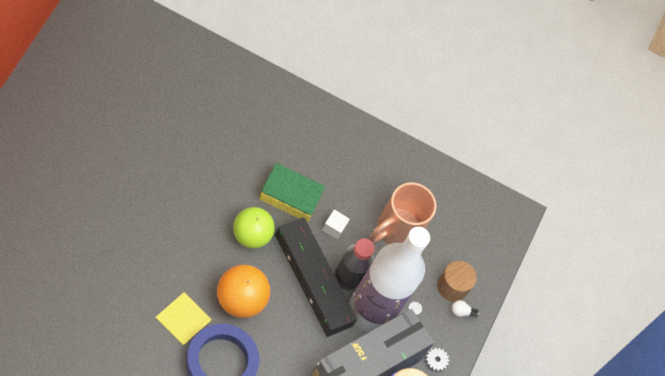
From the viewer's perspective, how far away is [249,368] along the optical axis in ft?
8.46

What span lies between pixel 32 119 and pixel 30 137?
3.2cm

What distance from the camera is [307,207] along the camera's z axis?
8.850 ft

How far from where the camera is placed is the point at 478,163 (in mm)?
3844

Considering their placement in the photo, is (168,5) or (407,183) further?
(168,5)

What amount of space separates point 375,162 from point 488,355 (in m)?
0.99

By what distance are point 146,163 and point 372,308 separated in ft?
1.43

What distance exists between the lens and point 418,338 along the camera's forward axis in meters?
2.58

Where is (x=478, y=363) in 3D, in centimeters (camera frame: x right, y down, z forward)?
(31.2, 37.4, 364.3)

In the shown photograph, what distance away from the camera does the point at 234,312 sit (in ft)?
8.50

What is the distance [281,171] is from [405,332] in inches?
13.35

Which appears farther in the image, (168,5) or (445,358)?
(168,5)

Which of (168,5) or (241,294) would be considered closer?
(241,294)

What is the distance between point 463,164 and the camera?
9.270 feet

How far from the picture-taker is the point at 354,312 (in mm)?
2646

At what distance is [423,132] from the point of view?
3848 millimetres

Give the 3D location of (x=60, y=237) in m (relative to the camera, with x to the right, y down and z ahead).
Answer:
(-0.419, 0.077, 2.628)

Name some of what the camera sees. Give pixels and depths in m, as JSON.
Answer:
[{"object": "cylinder", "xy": [456, 280], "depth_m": 2.682}, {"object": "bottle", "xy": [354, 264], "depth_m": 2.606}]
